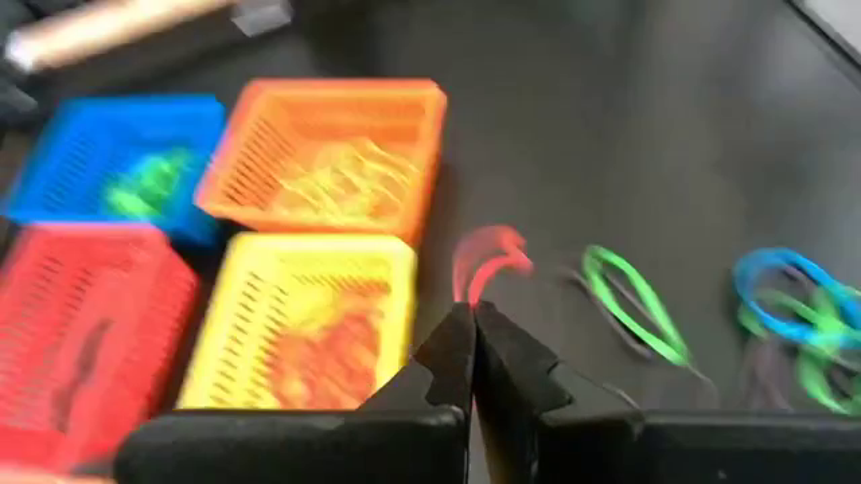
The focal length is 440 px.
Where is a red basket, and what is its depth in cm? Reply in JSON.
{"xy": [100, 284], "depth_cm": 35.1}
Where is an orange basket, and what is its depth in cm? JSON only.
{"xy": [324, 166], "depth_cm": 35.8}
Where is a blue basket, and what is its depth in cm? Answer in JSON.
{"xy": [105, 132], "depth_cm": 39.1}
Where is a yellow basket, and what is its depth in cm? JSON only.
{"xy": [303, 342], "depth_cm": 29.5}
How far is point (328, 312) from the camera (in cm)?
30.1
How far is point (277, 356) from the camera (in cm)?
29.3
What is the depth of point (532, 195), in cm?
31.4
